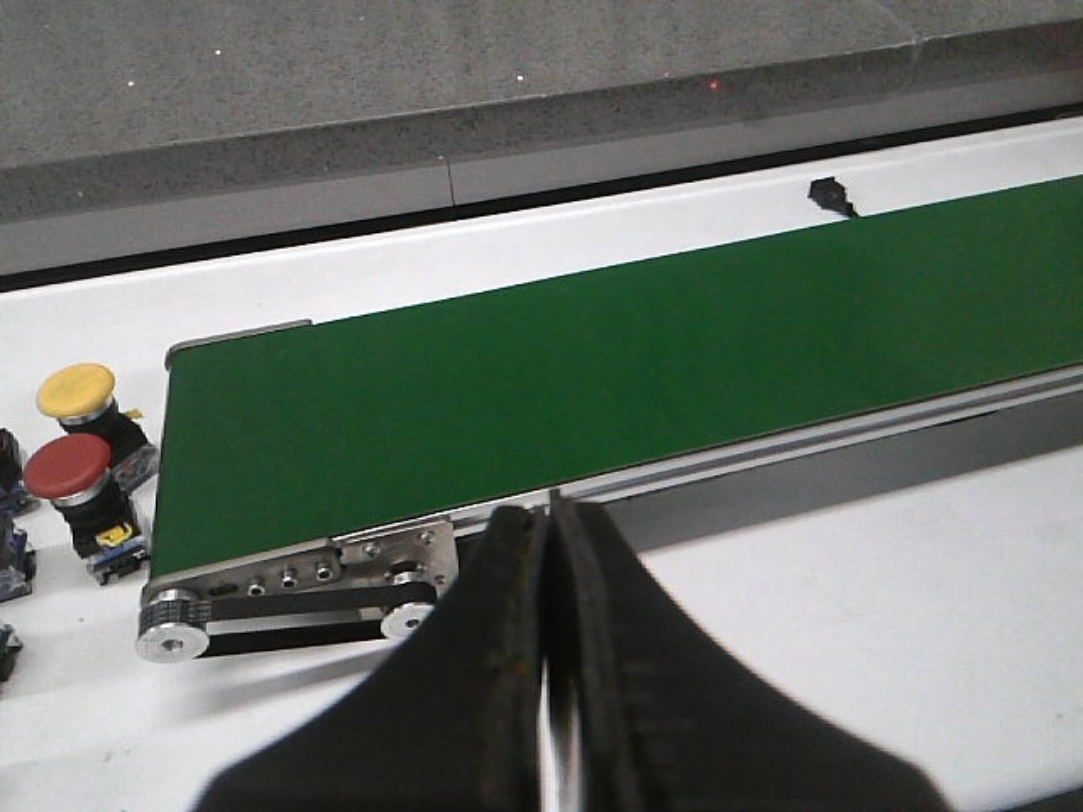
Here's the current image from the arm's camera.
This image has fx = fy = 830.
If every pixel's y were replaced by height minus y, which side would the red button at (70, 464) land on, left or right?

left

Pulling the yellow button at (76, 389) toward the side edge of the photo it's closest to: left or right?

left

